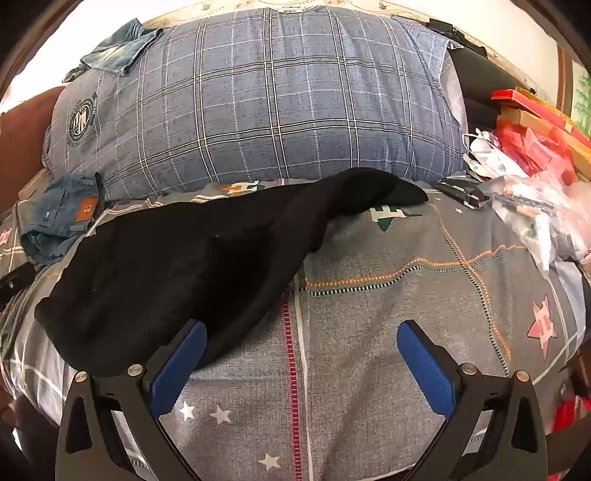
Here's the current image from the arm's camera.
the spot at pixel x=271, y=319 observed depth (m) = 0.200
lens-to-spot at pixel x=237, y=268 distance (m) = 0.187
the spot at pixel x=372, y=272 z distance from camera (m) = 0.235
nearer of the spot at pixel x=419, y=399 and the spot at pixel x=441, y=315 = spot at pixel x=419, y=399
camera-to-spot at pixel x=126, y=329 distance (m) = 0.158
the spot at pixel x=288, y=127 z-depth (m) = 0.412
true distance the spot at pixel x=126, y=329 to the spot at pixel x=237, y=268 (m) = 0.128
